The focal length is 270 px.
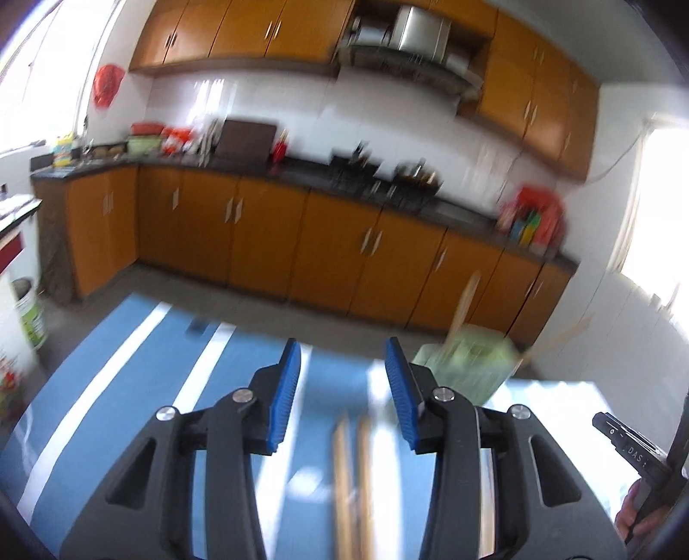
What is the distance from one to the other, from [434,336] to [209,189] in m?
1.64

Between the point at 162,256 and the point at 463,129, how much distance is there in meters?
2.25

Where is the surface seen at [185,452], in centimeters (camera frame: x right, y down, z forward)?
(-5.0, 5.4, 5.9)

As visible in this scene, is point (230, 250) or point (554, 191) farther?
point (554, 191)

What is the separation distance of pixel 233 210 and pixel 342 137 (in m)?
0.89

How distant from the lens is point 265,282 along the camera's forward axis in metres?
1.49

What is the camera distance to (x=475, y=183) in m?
1.71

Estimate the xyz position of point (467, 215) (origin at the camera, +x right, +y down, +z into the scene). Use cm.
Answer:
(92.6, -49.7, 179.7)

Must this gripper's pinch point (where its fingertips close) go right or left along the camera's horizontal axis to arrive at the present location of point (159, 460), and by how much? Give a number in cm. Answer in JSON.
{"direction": "left", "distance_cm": 5.0}

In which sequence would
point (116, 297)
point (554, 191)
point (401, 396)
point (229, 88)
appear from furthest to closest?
point (554, 191)
point (229, 88)
point (116, 297)
point (401, 396)

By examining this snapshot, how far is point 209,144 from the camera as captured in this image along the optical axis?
1547 millimetres

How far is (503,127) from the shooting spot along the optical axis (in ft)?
4.08

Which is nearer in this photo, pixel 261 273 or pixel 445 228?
pixel 445 228

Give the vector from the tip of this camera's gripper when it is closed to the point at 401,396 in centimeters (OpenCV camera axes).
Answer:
(2.1, 0.7, -4.3)

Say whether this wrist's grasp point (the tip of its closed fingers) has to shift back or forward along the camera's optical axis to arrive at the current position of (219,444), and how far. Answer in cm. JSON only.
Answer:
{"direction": "back", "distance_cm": 7.5}

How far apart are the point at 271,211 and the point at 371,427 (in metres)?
1.20

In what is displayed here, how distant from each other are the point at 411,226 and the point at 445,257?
10.61 inches

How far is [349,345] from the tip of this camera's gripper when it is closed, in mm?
1323

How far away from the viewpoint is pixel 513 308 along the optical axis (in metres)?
1.52

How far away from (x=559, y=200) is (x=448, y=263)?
1277 millimetres

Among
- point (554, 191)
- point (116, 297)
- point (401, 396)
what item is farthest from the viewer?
point (554, 191)

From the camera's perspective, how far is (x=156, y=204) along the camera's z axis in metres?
1.27

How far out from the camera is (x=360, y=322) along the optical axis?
1.63 metres

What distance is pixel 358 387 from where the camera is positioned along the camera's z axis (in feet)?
1.25

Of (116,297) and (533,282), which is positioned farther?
(533,282)

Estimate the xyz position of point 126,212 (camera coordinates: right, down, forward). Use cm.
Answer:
(-134.9, -42.9, 118.5)

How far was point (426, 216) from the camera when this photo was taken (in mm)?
1295
